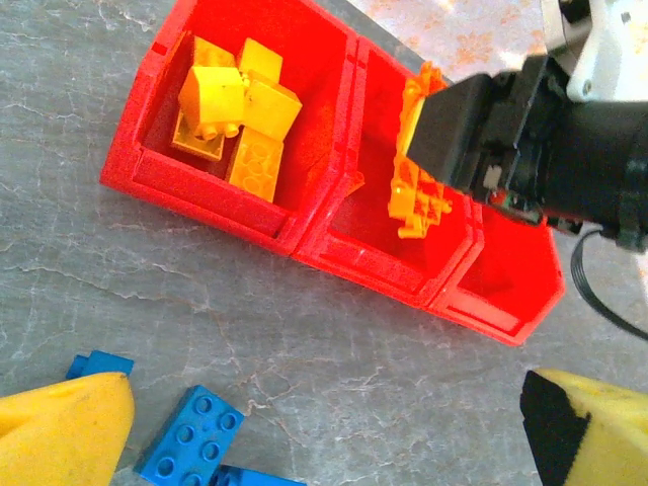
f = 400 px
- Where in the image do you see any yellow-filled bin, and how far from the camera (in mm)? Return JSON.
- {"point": [143, 170], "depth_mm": 215}
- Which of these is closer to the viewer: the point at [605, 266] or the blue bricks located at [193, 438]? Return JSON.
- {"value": "blue bricks located at [193, 438]"}
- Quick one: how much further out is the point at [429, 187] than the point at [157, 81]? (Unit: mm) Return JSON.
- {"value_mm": 64}
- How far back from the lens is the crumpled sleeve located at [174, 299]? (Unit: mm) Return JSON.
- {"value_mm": null}
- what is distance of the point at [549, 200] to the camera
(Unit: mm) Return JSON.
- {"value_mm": 186}
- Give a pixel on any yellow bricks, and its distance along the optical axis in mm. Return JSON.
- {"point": [238, 112], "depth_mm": 258}
